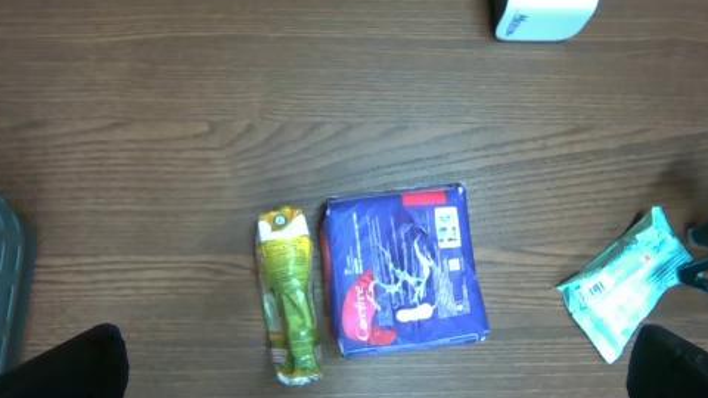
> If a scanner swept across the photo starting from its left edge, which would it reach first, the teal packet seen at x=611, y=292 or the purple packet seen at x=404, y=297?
the purple packet
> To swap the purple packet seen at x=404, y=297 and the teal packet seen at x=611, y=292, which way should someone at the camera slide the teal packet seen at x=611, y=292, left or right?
left
